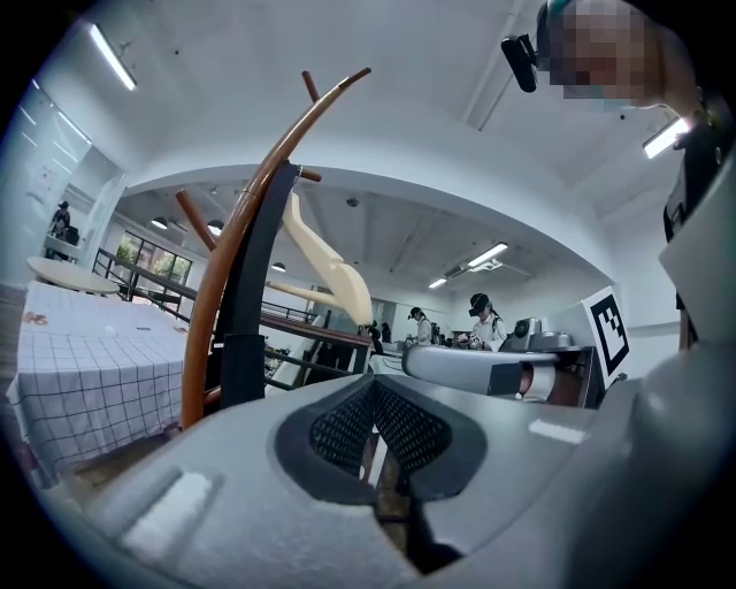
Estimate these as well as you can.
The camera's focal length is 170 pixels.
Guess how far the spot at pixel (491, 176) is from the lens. 4 feet
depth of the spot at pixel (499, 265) 10 feet
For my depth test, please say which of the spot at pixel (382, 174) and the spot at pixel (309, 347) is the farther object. The spot at pixel (309, 347)
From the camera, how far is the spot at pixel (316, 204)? 12 feet
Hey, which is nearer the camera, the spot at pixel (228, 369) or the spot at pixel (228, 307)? The spot at pixel (228, 369)
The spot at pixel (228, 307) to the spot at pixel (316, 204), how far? 13 feet
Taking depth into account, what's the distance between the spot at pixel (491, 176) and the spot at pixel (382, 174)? 3 feet
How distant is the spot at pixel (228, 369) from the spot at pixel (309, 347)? 13 feet
